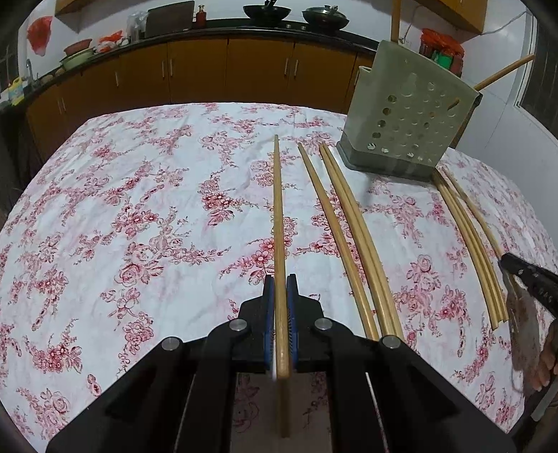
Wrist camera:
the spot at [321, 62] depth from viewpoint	103 centimetres
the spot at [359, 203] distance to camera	19 centimetres
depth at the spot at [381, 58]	13 centimetres
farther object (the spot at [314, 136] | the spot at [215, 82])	the spot at [215, 82]
